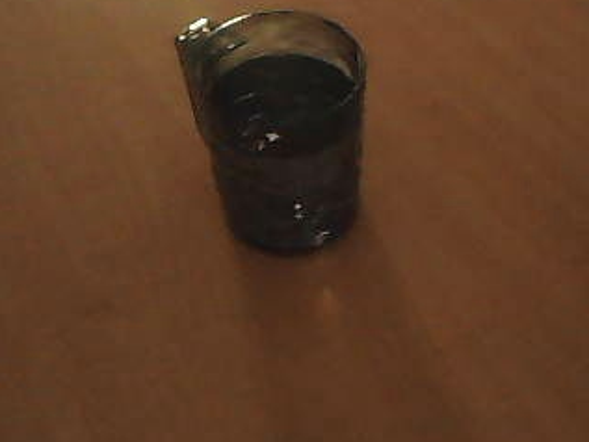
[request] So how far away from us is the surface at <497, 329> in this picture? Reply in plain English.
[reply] Roughly 40.8 cm from the viewpoint.
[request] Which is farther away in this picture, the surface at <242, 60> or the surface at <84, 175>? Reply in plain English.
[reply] the surface at <84, 175>
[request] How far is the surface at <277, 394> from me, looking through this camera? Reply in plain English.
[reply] It's roughly 39.4 cm from the lens.
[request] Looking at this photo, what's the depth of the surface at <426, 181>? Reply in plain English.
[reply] Close to 46.9 cm.
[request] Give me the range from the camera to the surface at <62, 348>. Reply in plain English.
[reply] The surface at <62, 348> sits about 41.8 cm away.
